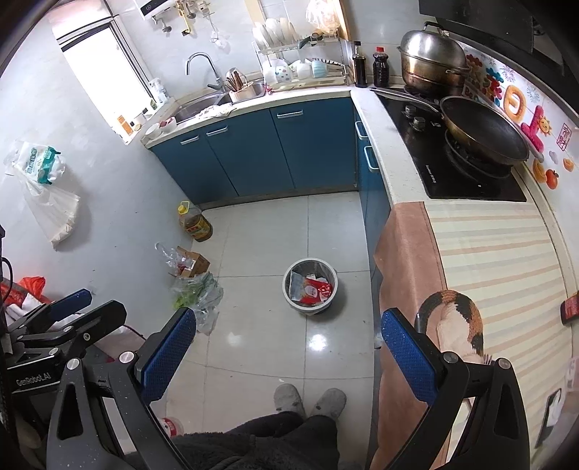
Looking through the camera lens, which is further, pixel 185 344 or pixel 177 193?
pixel 177 193

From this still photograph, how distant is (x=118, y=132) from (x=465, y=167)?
166.0 centimetres

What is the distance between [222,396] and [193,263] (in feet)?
2.74

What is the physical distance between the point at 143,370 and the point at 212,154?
1405 millimetres

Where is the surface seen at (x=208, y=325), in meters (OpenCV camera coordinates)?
(-0.471, 0.478, 1.220)

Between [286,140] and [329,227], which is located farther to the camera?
[329,227]

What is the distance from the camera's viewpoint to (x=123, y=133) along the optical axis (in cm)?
97.3

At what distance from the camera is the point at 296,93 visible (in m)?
0.93

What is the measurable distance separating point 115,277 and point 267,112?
1.16 metres

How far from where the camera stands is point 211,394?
1.03m

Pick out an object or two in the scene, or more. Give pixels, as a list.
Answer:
- wok [483,128]

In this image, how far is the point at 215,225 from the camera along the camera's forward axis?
1657 mm

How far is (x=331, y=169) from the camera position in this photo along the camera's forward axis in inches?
52.76

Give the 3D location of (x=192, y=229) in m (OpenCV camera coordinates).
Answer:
(-0.670, -0.115, 1.481)

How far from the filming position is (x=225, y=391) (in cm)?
102.9

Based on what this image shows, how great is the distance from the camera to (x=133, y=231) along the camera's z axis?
1.05 meters

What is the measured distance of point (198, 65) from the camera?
1.12m

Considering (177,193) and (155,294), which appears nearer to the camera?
(155,294)
